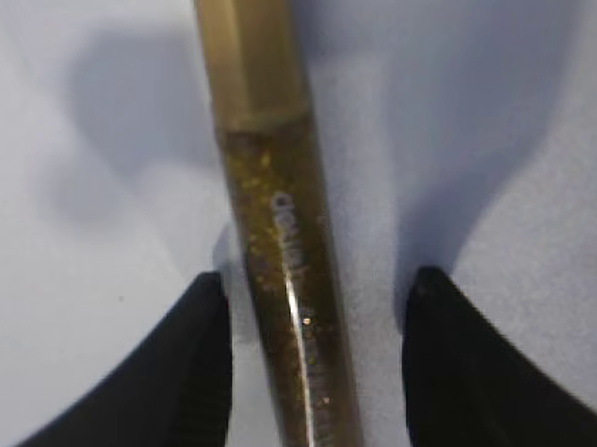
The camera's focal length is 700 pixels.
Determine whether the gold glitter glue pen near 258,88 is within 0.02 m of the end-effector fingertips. Nope.
